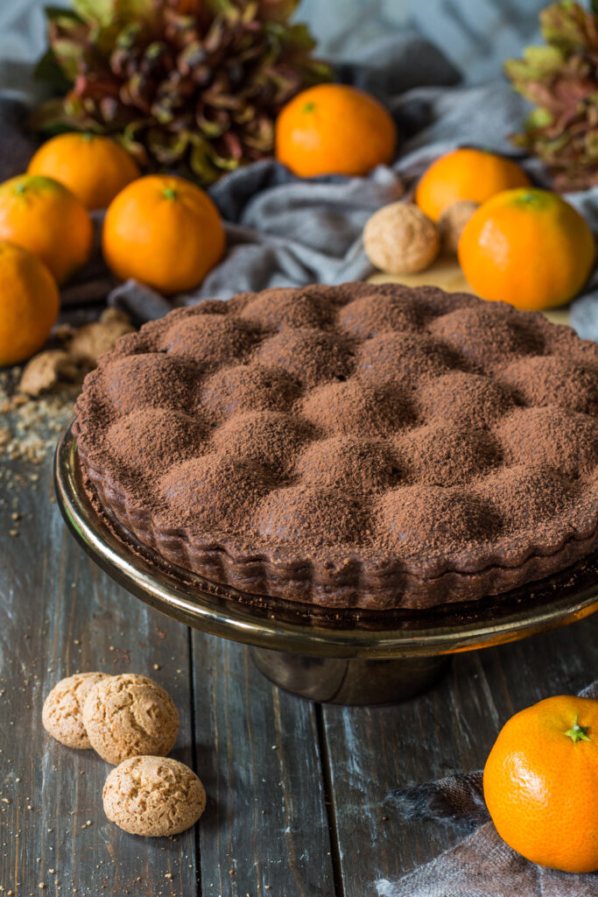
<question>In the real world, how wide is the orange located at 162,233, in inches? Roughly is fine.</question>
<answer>3 in</answer>
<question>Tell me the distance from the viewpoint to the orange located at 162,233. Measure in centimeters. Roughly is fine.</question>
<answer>77 cm</answer>
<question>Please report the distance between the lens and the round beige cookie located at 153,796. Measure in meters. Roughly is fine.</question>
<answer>0.54 m</answer>
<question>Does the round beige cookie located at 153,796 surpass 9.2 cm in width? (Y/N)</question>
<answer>N</answer>
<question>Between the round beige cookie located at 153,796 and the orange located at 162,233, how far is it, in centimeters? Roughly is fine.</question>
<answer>34 cm</answer>
